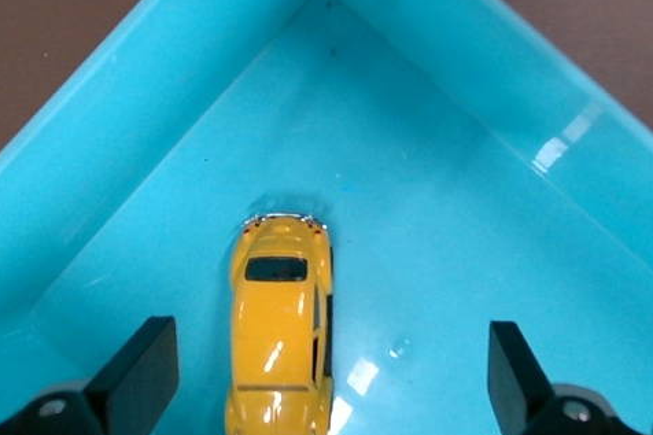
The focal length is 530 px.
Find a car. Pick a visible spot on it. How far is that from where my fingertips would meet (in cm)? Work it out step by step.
Where the fingertips would meet: at (337, 332), depth ~ 16.4 cm
Car: at (280, 332), depth ~ 22.6 cm
Forward = object depth - fingertip depth = 22.6 - 16.4 = 6.2 cm
Right of the fingertips ~ -2.8 cm
Down from the fingertips ~ 2.3 cm
Total distance = sqrt(forward**2 + right**2 + down**2) = sqrt(6.2**2 + (-2.8)**2 + 2.3**2) = 7.2 cm
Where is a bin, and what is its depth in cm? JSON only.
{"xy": [177, 69], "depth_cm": 20.8}
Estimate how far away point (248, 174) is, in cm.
26.3
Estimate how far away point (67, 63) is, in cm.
26.5
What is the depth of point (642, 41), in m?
0.272
